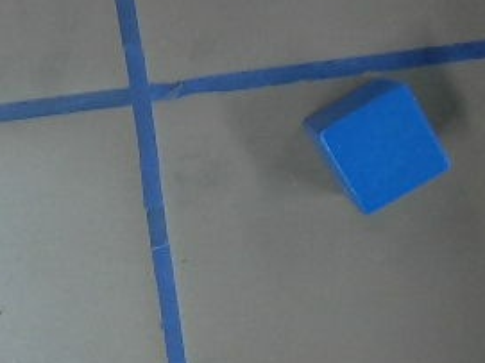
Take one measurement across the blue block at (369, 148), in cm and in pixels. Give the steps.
True size ≈ 5.1 cm
Opposite edges: (333, 170), (424, 117)
Size in pixels = √((424 - 333)² + (170 - 117)²) = 105 px
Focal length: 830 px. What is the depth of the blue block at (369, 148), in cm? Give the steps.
Distance = focal length · true size / size in pixels = 830 · 5.1 / 105 = 40.3 cm
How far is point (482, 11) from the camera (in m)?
0.44
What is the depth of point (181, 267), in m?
0.46
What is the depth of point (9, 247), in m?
0.45
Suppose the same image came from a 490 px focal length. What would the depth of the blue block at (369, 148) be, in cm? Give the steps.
Distance = focal length · true size / size in pixels = 490 · 5.1 / 105 = 23.8 cm
